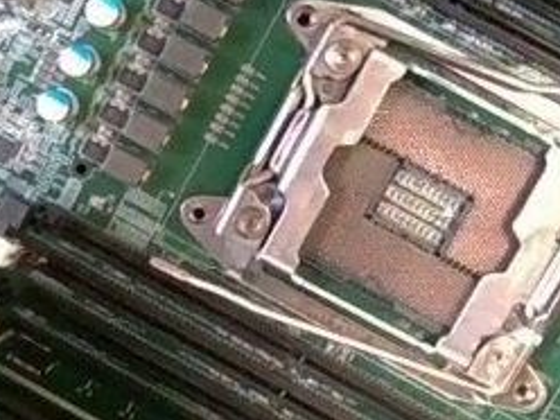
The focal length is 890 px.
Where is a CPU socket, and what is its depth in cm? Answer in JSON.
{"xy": [423, 204], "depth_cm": 22.1}
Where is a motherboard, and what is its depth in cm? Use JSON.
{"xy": [283, 102], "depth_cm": 22.1}
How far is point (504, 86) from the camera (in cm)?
21.7
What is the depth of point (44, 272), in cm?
22.9
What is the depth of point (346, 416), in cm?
22.6
